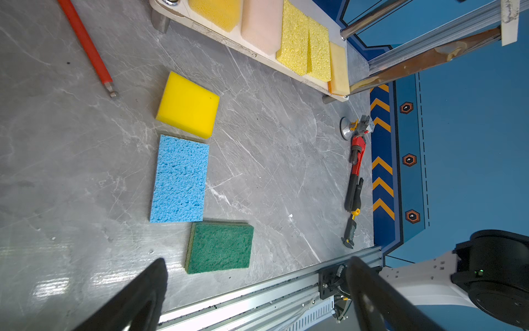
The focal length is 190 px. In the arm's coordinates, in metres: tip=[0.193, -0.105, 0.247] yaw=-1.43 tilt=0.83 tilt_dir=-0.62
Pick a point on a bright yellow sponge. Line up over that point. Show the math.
Bright yellow sponge: pixel (318, 67)
Spot straight below the gripper: (163, 213)
Gap right in the picture ≈ 0.296 m
Gap up in the picture ≈ 0.284 m
Picture right, in the arm's axes = (cos(yaw), sin(yaw)) = (cos(-1.43), sin(-1.43)) = (0.140, -0.990)
Picture up, in the arm's axes = (-sin(yaw), cos(yaw)) = (0.990, 0.140)
Move = gap right · picture right + gap up · picture up = 0.296 · (0.140, -0.990) + 0.284 · (0.990, 0.140) = (0.323, -0.253) m
Target = tip + move = (0.193, -0.105) + (0.323, -0.253) = (0.516, -0.358) m
Distance to move = √(0.323² + (-0.253)²) = 0.410 m
Lined up before the move (within 0.02 m)? 0.410 ≥ 0.02, so no
